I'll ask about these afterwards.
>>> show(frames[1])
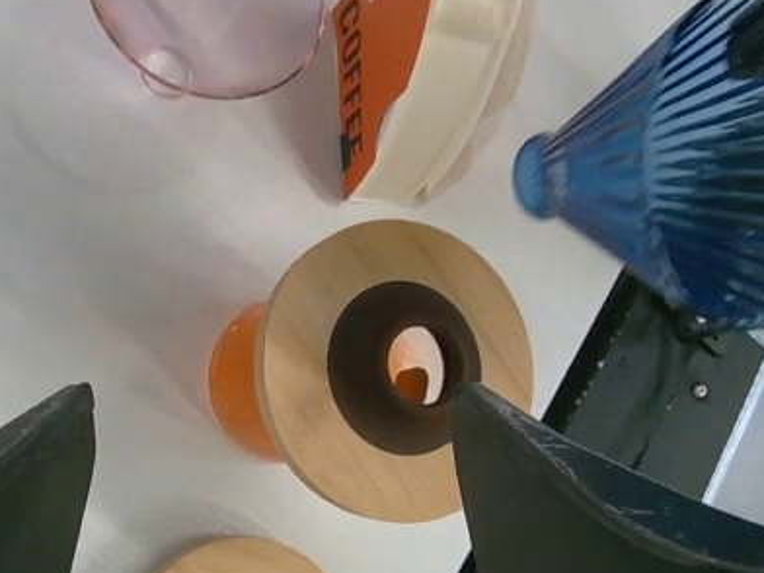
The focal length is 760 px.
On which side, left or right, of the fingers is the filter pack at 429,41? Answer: right
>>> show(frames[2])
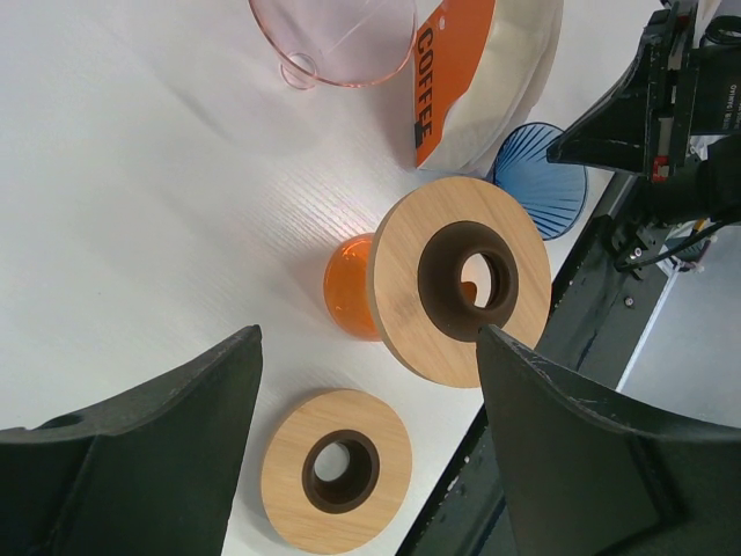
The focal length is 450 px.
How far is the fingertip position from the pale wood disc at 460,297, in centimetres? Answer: 10.7
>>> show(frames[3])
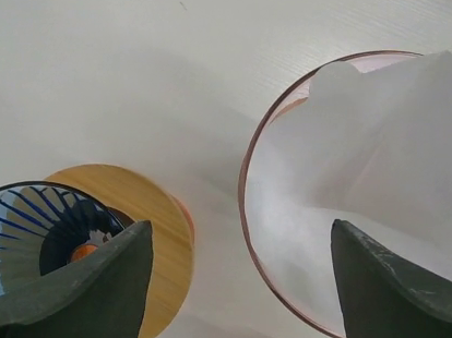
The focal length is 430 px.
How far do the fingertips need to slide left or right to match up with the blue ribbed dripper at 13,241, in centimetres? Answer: left: 12.1
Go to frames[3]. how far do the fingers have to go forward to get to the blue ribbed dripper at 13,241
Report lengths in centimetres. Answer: 3.5
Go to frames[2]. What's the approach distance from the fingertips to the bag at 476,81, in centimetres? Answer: 24.3
